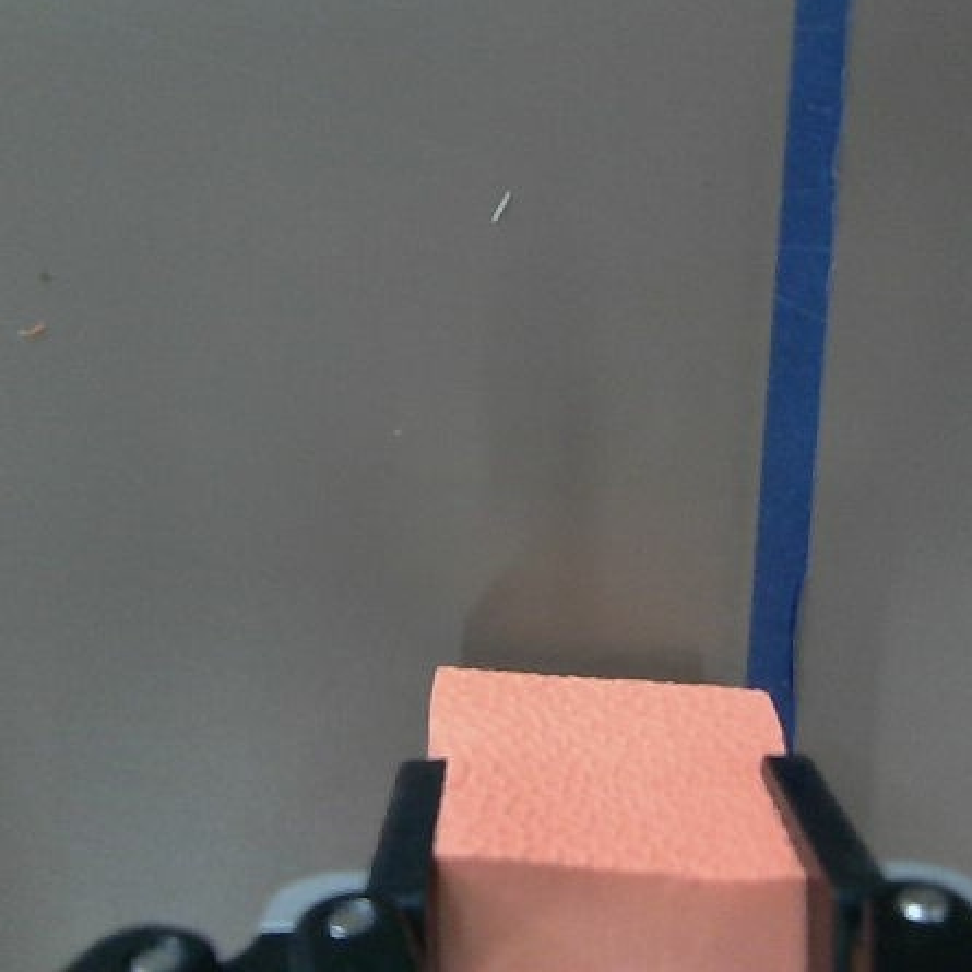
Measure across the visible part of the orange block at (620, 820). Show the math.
Actual span ≈ 4.6 cm
Edge pixels: (440, 820), (778, 820)
Span in the image = 778 - 440 = 338 px
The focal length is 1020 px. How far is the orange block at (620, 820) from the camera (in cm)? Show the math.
Depth = focal length × actual span / span in the image = 1020 × 4.6 / 338 = 13.9 cm
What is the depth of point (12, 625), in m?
0.192
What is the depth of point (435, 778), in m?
0.147
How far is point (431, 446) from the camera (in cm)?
18.8
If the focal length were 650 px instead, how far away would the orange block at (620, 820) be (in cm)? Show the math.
Depth = focal length × actual span / span in the image = 650 × 4.6 / 338 = 8.8 cm
